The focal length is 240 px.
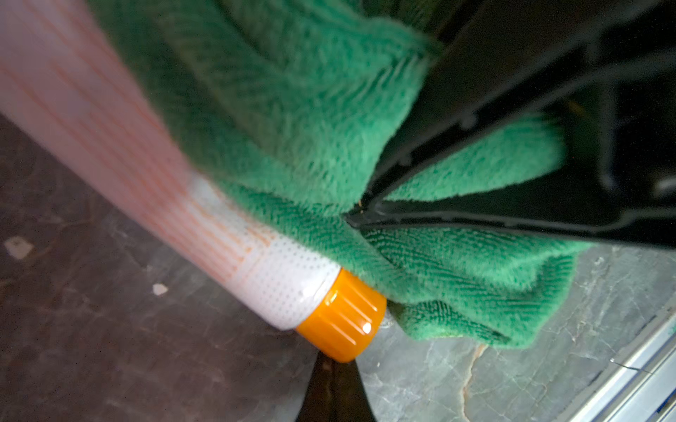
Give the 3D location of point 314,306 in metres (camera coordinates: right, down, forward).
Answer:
(-0.006, 0.027, 0.070)

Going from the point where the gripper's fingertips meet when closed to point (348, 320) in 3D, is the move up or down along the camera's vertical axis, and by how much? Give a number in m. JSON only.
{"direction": "up", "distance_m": 0.019}

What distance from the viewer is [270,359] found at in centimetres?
9.4

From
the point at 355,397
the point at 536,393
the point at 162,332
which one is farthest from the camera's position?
the point at 536,393

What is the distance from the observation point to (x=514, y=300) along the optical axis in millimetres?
75

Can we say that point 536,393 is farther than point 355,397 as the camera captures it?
Yes

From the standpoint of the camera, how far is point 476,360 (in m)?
0.111

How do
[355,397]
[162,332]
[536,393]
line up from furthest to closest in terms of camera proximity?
1. [536,393]
2. [162,332]
3. [355,397]

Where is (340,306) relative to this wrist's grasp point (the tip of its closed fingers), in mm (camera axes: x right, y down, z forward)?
(1, -23, -24)

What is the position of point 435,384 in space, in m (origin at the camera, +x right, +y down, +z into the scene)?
(0.046, 0.075, 0.108)

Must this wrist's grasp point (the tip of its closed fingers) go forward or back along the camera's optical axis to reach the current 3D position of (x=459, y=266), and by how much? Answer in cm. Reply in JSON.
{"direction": "back", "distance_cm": 2.2}

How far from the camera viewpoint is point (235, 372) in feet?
0.303

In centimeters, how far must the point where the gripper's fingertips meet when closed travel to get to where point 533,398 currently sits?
10.9

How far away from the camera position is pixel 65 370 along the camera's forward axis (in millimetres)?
83

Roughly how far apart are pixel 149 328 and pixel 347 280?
0.075 meters

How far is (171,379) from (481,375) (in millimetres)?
133

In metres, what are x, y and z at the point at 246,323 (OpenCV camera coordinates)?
(-0.034, 0.041, 0.091)

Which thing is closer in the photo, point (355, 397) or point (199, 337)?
point (355, 397)

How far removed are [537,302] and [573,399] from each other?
0.327 feet

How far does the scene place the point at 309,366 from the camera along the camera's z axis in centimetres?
9.7

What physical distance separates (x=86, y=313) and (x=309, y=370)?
83 millimetres

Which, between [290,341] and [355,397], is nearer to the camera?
[355,397]

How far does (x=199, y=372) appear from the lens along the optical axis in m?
0.090

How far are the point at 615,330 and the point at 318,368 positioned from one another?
16.0 cm

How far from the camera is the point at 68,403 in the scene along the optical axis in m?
0.084

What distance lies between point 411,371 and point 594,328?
101mm

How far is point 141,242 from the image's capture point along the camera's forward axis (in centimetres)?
8.3
